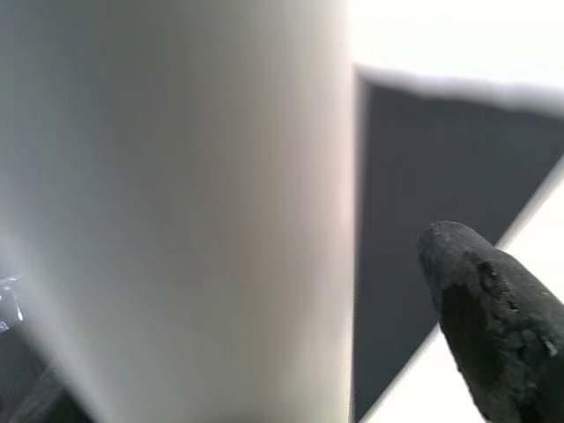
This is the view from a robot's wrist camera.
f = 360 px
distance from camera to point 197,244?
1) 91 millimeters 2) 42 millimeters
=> 1
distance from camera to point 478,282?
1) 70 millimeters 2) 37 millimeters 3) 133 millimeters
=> 1
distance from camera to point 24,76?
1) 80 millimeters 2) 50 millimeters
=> 2
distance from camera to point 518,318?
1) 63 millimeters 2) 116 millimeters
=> 1
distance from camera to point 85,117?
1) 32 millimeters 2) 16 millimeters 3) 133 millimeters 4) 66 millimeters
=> 4
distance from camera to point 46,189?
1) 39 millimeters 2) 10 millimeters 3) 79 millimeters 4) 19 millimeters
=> 3
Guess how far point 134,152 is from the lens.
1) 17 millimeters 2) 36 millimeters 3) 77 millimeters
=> 3
